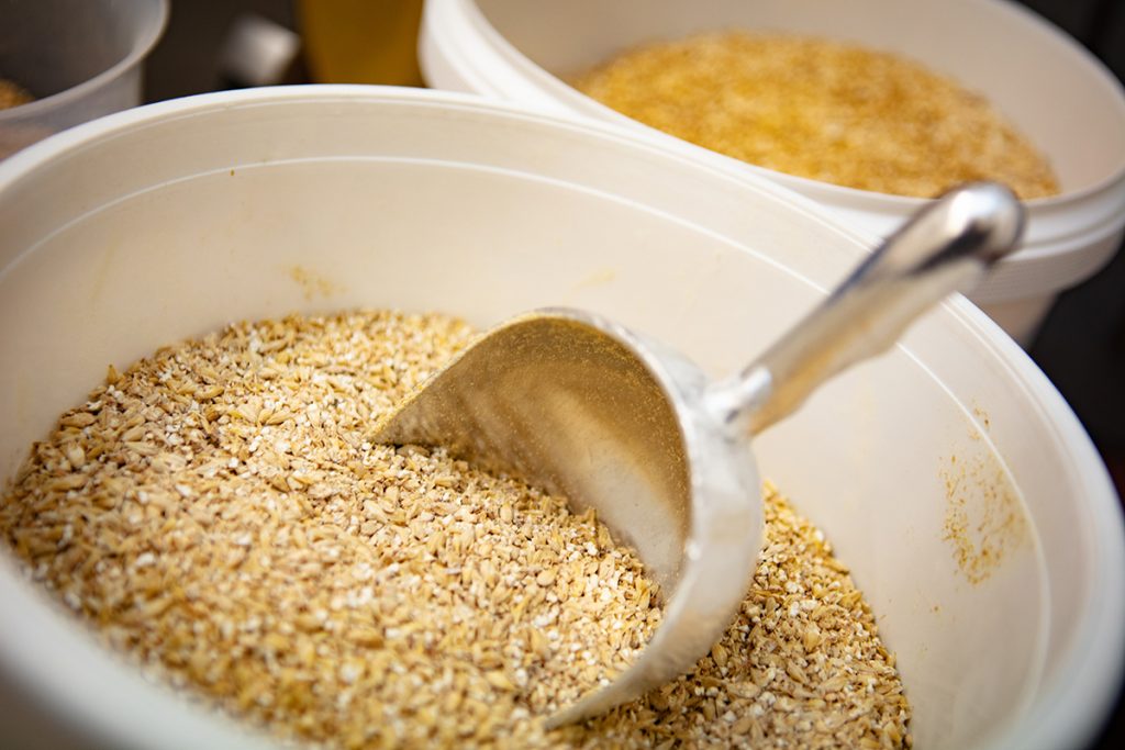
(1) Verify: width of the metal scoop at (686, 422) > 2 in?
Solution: Yes
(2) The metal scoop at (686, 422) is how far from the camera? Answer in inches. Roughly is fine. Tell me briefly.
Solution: From the lens, the metal scoop at (686, 422) is about 16 in away.
